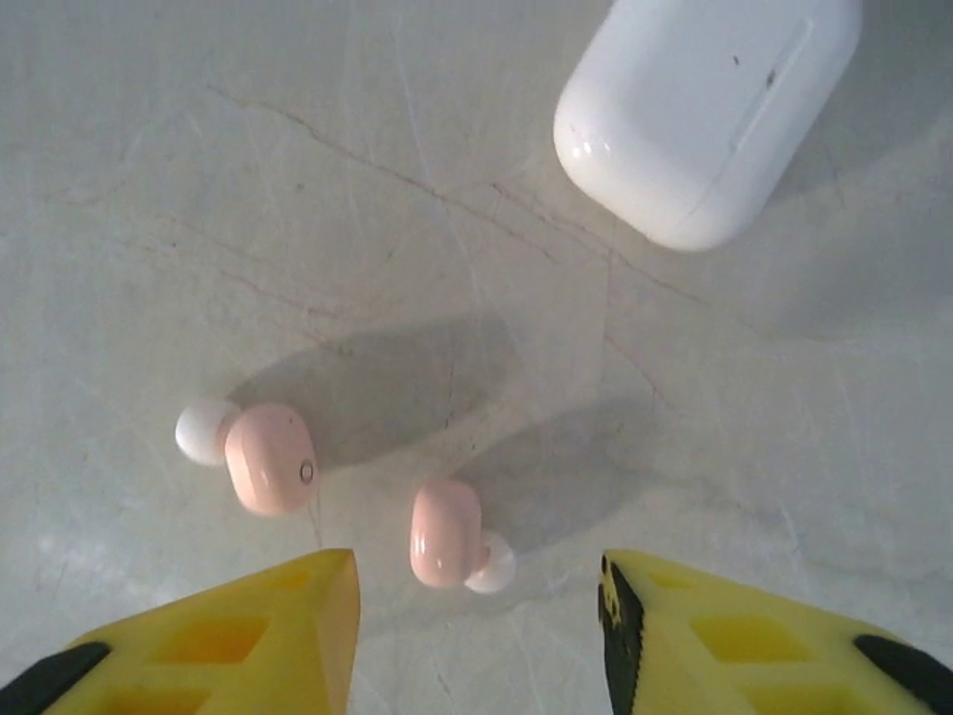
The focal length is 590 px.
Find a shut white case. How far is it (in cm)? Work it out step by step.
Pixel: (699, 103)
Edges: (601, 27), (797, 145)
Size in the image = √((797 - 601)² + (145 - 27)²) = 229 px
Actual size ≈ 4.2 cm
Distance = focal length × actual size / size in the image = 590 × 4.2 / 229 = 10.8 cm
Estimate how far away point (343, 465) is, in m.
0.121
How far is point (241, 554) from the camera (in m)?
0.120
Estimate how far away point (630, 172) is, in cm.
10.5
